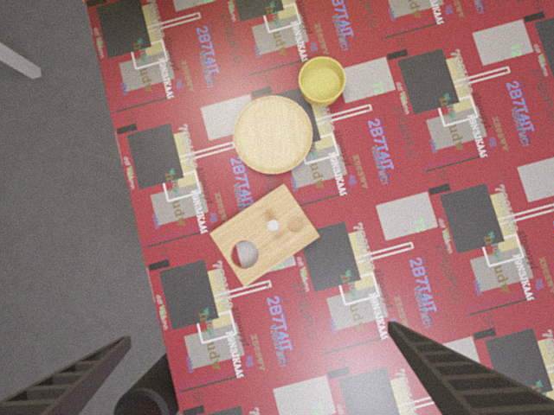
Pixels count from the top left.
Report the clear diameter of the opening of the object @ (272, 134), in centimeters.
13.0 centimetres
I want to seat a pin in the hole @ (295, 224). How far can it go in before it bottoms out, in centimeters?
0.7 centimetres
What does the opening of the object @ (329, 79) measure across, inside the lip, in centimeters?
7.2 centimetres
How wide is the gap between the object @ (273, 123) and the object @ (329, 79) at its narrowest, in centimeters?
1.7 centimetres
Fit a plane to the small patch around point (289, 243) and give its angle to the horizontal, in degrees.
0 deg
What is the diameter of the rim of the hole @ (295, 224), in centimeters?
2.7 centimetres
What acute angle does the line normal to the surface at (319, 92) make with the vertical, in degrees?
0 deg
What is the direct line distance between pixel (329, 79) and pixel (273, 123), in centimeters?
12.2 centimetres
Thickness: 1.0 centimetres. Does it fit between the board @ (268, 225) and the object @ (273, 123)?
yep
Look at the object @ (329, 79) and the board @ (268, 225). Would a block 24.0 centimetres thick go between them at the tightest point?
nope
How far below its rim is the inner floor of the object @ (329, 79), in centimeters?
2.1 centimetres
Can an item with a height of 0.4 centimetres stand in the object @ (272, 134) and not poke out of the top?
yep
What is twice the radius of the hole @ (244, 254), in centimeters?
4.7 centimetres
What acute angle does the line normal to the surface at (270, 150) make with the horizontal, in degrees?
90 deg
